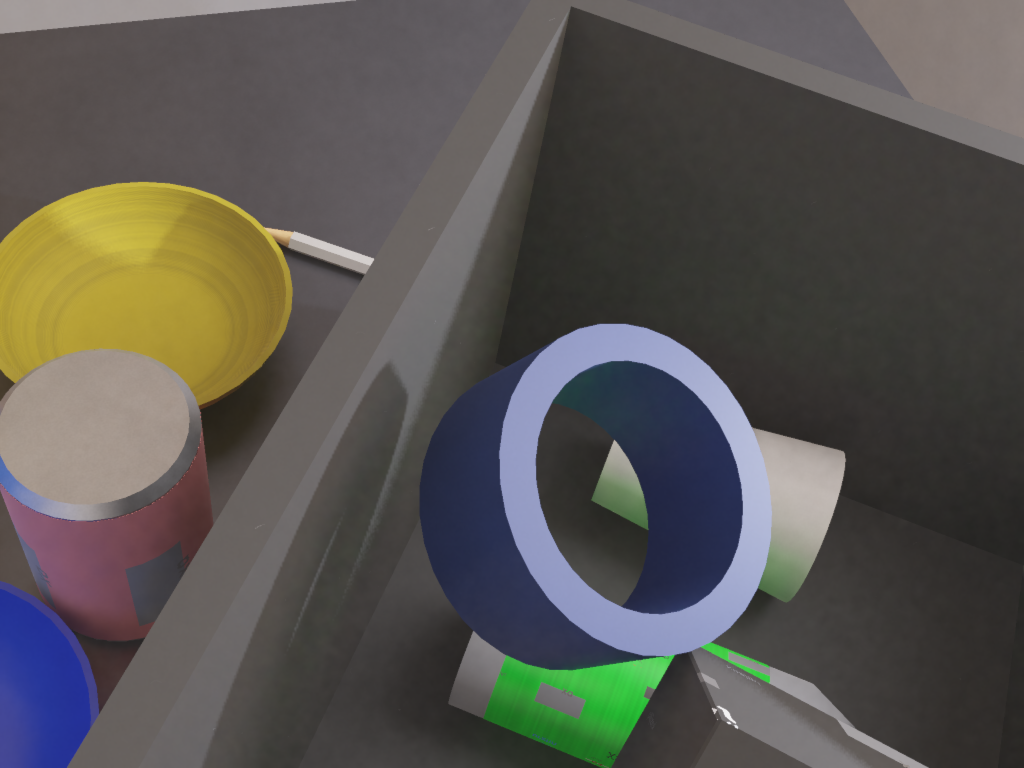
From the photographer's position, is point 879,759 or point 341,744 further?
point 341,744

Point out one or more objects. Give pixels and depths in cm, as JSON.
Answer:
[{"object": "bowl", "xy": [145, 284], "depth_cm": 61.8}]

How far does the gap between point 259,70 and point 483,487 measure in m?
0.454

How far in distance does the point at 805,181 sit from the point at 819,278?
1.96 inches

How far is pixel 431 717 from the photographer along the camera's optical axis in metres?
0.511

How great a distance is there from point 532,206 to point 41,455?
22.1 centimetres

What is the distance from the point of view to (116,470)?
0.437 metres

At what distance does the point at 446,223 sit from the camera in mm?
377

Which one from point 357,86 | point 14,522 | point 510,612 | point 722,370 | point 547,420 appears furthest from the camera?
point 357,86

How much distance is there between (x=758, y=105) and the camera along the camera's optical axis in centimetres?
45.0

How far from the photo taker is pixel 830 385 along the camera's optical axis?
1.796 feet

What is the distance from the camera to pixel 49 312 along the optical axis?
0.595 m

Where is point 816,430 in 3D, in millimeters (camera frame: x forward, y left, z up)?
(573, -140, -21)

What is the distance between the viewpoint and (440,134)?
0.714 metres

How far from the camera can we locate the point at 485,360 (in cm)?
58.2

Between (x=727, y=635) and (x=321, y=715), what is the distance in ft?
0.594

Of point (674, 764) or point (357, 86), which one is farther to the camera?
point (357, 86)

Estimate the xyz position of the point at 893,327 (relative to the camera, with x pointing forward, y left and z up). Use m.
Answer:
(0.508, -0.156, 0.023)
